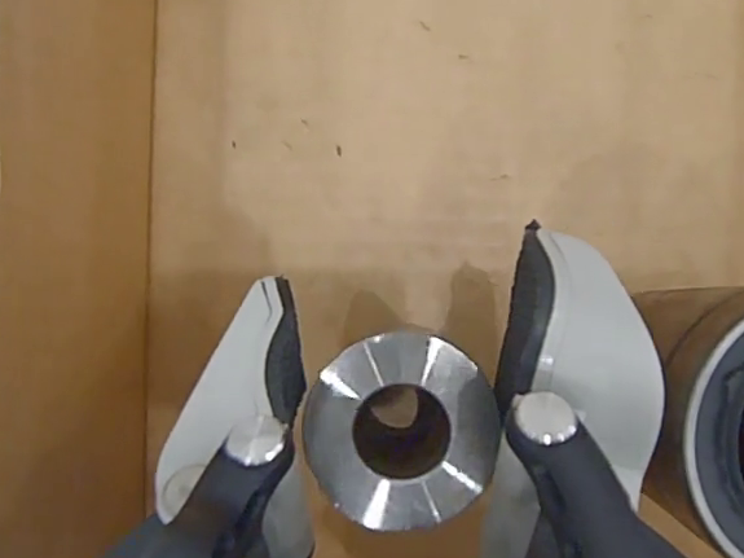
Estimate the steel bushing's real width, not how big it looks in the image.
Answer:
3.6 centimetres
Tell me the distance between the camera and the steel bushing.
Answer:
11.6 centimetres
